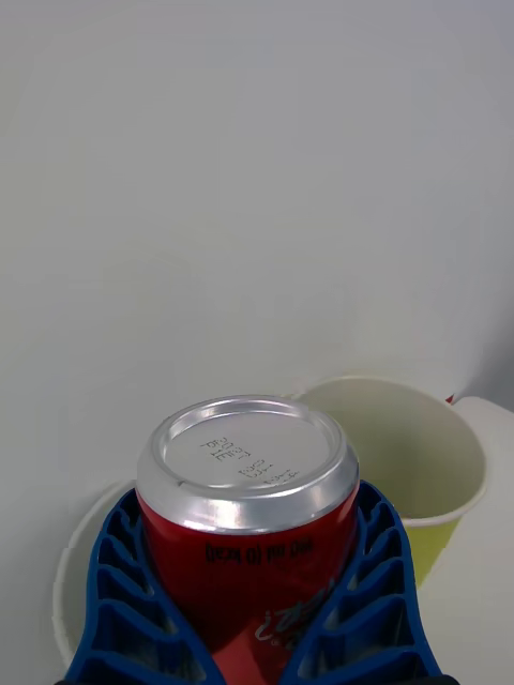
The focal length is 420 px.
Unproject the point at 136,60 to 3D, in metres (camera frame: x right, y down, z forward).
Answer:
(-0.074, -0.176, 0.258)

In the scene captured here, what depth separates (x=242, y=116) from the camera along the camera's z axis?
0.317m

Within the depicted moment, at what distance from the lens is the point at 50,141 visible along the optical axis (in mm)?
247

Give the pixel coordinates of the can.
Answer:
(248, 515)

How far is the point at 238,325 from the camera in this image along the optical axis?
1.284ft

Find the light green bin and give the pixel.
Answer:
(411, 471)

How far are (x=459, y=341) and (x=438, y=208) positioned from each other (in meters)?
0.269

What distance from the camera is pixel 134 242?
30.0 cm

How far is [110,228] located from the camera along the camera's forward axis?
0.942 feet

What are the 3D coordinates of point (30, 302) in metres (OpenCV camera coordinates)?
(-0.144, -0.027, 0.269)

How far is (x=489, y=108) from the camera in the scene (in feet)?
1.595

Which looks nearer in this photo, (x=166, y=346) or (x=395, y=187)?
(x=166, y=346)

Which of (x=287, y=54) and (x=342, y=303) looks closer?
(x=287, y=54)

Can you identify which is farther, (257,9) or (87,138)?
(257,9)

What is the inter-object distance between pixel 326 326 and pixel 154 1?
321mm

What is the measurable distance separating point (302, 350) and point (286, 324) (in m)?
0.046

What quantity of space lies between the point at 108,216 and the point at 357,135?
0.816 ft

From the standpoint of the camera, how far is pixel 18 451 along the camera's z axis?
0.301 meters

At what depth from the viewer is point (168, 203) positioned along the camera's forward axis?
30.7cm
